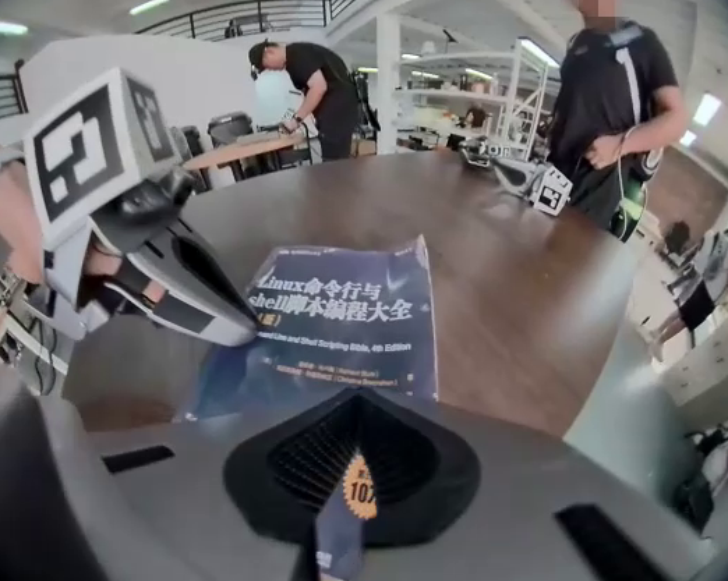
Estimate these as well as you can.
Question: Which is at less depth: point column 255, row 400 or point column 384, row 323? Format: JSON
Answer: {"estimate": "point column 255, row 400"}

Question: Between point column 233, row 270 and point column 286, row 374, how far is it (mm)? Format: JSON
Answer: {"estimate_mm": 202}

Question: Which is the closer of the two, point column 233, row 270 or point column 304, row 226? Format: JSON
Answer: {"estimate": "point column 233, row 270"}

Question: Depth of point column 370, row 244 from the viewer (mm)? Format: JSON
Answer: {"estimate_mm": 301}

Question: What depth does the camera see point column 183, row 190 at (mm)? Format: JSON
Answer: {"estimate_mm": 108}

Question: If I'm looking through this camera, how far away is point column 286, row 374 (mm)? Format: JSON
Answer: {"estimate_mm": 142}

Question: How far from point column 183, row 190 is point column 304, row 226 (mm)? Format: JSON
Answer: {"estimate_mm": 237}

